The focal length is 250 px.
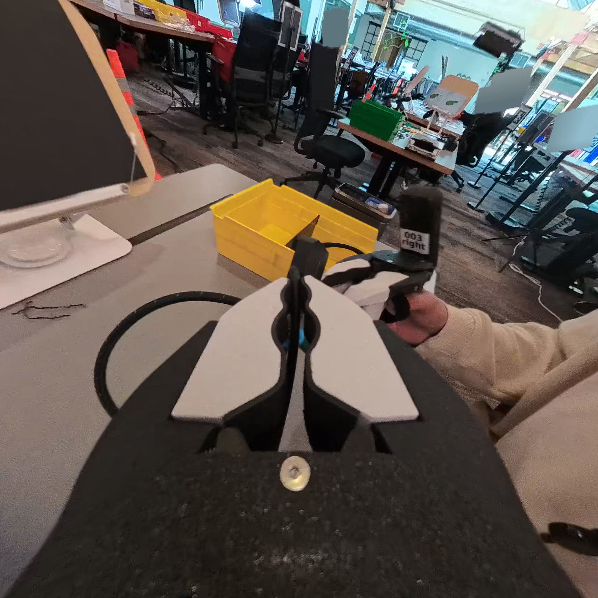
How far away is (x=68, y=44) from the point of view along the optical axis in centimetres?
31.5

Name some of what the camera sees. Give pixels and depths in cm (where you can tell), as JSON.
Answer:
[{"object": "thin black cable", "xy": [292, 326]}, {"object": "black switch", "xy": [309, 255], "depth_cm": 18.5}, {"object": "yellow bin", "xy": [258, 233]}, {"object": "black twist tie", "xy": [47, 308]}, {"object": "monitor", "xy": [48, 97], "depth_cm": 30.1}, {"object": "grey table", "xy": [162, 323], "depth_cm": 38.2}]

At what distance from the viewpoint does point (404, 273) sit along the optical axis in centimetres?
28.6

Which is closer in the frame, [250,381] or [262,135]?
[250,381]

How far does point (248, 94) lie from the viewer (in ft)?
8.312

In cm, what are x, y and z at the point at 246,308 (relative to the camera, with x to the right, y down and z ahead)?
(-2.1, 0.4, 10.1)

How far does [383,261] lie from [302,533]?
296mm

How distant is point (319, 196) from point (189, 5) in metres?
4.702

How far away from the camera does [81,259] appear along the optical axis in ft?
1.375

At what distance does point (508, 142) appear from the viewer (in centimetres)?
471.3

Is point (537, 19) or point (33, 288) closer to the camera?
point (33, 288)

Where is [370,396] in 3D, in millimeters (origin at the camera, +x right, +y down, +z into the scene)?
(19, 26, 68)

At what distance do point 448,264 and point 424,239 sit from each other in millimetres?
2198

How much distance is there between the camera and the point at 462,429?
60 millimetres

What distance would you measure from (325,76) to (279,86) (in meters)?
1.745

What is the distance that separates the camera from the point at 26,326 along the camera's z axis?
330 millimetres

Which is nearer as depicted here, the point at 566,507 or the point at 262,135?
the point at 566,507

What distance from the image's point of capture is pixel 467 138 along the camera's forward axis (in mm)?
3284
